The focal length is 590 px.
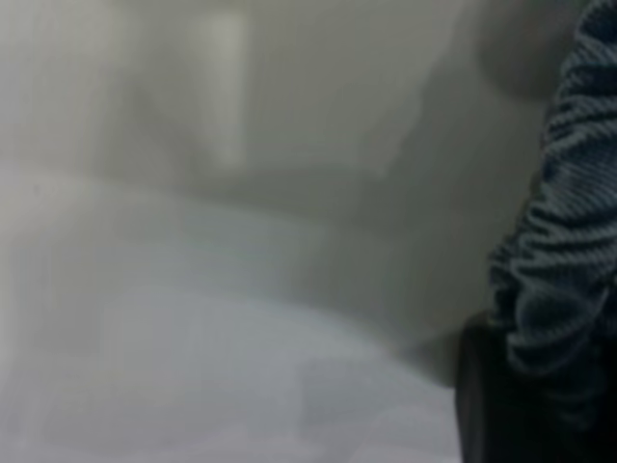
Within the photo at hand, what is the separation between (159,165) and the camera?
10.1 centimetres

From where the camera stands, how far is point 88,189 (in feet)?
0.330

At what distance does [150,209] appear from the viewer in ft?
0.340

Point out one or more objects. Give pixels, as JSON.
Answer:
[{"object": "ruched waistband", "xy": [559, 231]}]

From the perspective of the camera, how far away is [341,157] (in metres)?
0.104

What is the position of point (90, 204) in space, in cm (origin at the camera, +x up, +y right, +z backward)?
(0.6, -3.9, -10.2)

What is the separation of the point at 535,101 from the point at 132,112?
0.069m

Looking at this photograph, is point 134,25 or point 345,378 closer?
point 134,25

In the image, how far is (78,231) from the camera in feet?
0.340

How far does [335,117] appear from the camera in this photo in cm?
10.1

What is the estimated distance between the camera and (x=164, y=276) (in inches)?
4.29

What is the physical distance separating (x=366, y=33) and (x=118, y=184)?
4.9 centimetres

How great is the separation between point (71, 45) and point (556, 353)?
9.5 cm

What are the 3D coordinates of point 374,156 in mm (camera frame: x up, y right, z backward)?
(15, 11, -105)

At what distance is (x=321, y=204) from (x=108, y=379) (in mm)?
54

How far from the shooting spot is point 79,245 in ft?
0.343
